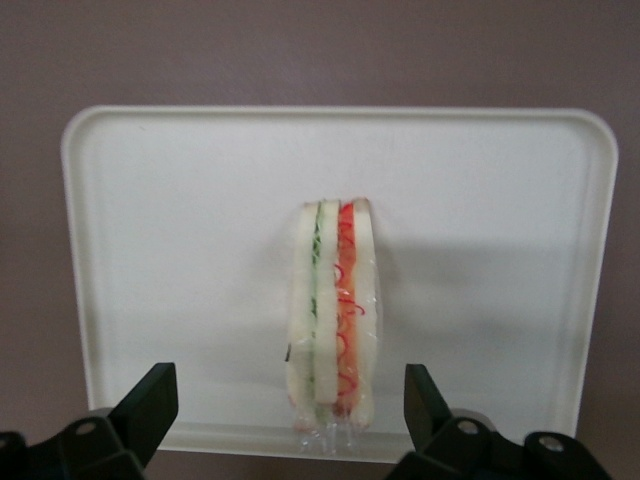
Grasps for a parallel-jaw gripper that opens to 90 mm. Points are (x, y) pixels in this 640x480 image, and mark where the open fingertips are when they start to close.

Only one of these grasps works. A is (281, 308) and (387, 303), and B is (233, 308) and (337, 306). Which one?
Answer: A

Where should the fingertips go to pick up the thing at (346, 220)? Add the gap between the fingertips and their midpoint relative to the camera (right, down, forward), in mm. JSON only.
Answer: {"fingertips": [[274, 308], [394, 307]], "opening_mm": 70, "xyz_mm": [6, 37, 228]}

